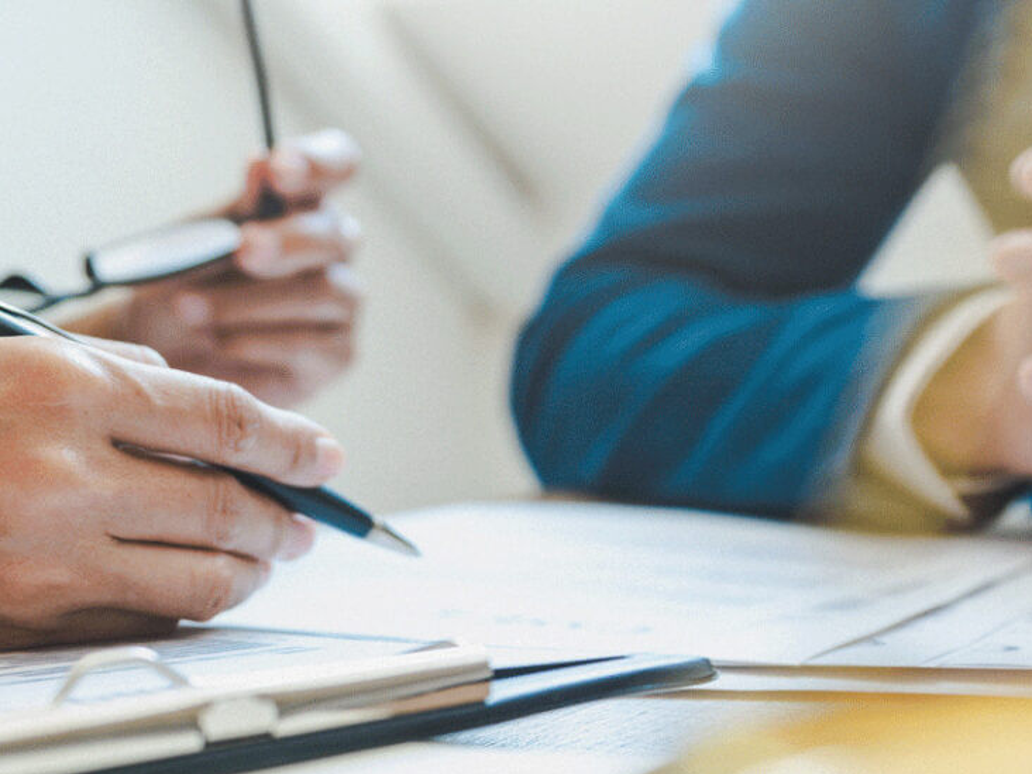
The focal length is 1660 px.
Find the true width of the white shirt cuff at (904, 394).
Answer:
0.070 m
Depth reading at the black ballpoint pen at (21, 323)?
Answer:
0.400 m
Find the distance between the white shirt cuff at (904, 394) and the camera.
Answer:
0.602 m
